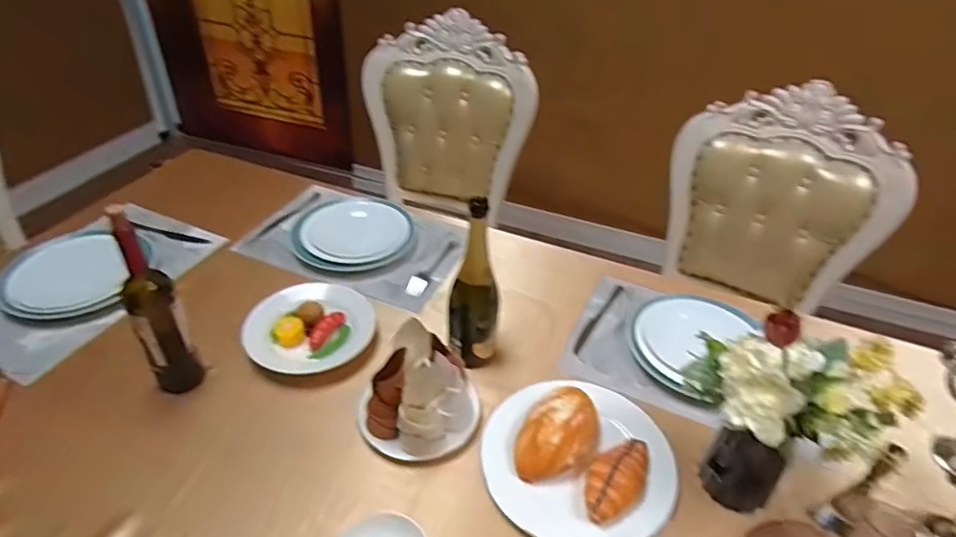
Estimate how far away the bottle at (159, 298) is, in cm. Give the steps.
Edges: (114, 204), (184, 393)
Physical span ≈ 31.1 cm
Span in pixels = √((184 − 114)² + (393 − 204)²) = 202 px
Focal length ≈ 580 px
Depth = focal length × physical span ÷ span in pixels = 580 × 31.1 ÷ 202 = 89.3 cm
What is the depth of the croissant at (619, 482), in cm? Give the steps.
Edges: (614, 446), (614, 522)
Physical span ≈ 10.9 cm
Span in pixels = 522 − 446 = 76 px
Depth = focal length × physical span ÷ span in pixels = 580 × 10.9 ÷ 76 = 83.2 cm
